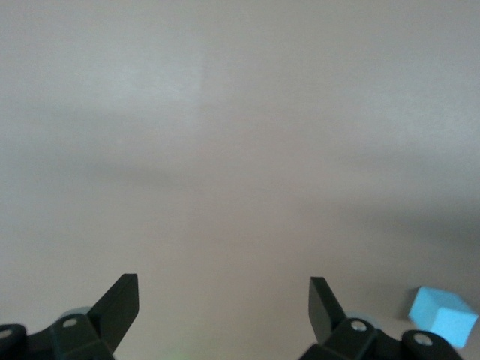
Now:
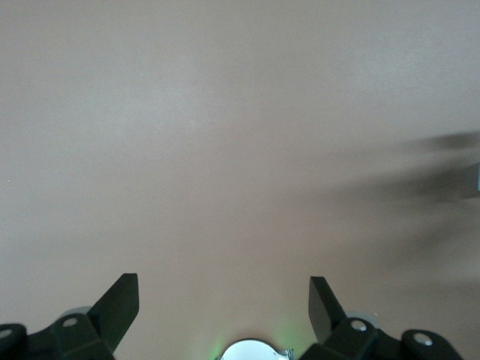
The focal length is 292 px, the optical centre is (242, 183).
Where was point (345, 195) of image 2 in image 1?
[262, 273]
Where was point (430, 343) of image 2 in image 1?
on the gripper
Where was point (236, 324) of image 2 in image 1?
out of view
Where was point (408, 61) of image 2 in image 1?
[373, 152]
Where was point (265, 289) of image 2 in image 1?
[153, 336]
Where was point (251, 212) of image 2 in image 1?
[158, 256]
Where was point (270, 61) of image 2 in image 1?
[217, 102]
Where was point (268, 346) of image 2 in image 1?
out of view
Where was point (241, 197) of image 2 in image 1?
[151, 237]
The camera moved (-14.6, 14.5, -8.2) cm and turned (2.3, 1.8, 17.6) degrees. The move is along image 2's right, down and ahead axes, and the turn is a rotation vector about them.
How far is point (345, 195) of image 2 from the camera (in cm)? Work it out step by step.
Match in image 1: (262, 273)
Lens distortion: small
Without the rotation = (262, 273) rotated by (-2.3, -1.8, -17.6) degrees = (281, 276)
Parallax in y = 276 - 195 = 81 px
Pixels from centre = 276 - 183 = 93 px
Depth = (focal length * move down - pixels from centre * move ahead) / parallax = (292 * 14.5 - 93 * (-8.2)) / 81 = (4234 - (-762.6)) / 81 = 4996.6 / 81 = 61.7 cm
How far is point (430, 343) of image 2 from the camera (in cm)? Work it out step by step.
Match in image 1: it moves with the camera, so can't triangulate
Depth by eye ≈ 9.3 cm
